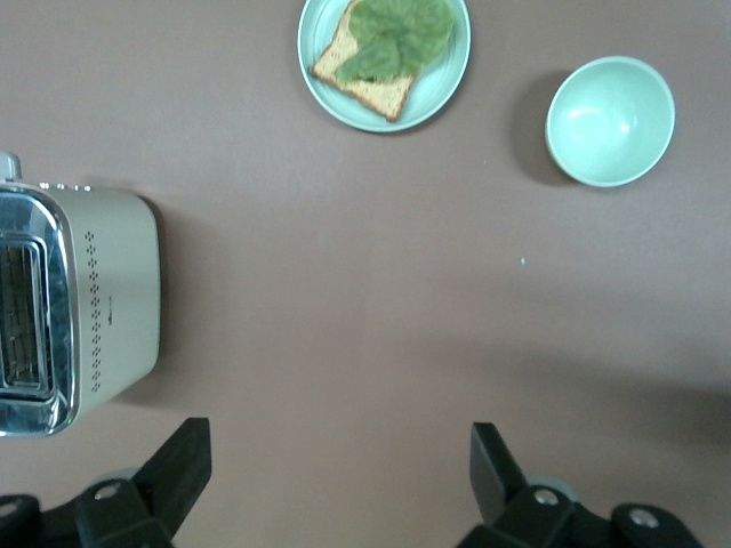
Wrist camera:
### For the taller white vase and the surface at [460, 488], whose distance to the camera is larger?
Not in the image

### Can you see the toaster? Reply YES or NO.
YES

